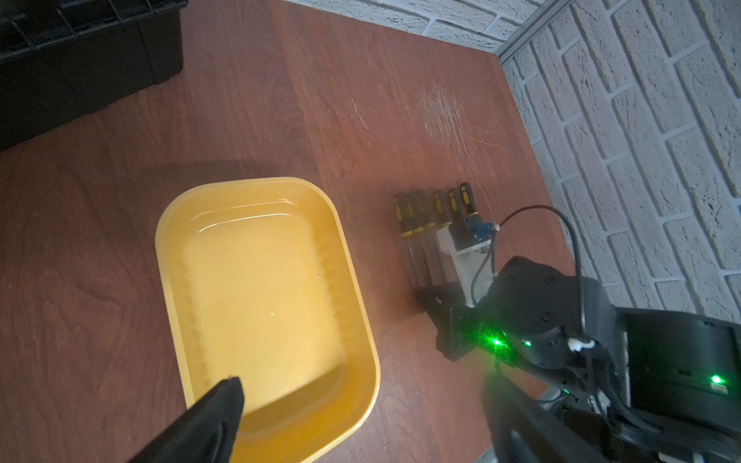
Question: What forward distance along the tool axis separates the fingertips from the screwdriver at 405,222? A rough figure will do.
Answer: 322 mm

Question: In the left-right direction, how far is the yellow box at 266,309 from the fingers? A rough figure will do.
Answer: 111 mm to the left

Question: Looking at the image, does the screwdriver at 405,222 sit to the right of the end effector? Return a boolean.
Answer: true

Question: Distance from the jaw tips to the yellow box at 266,309 along the approach axis? A rough figure will do.
Answer: 167 mm

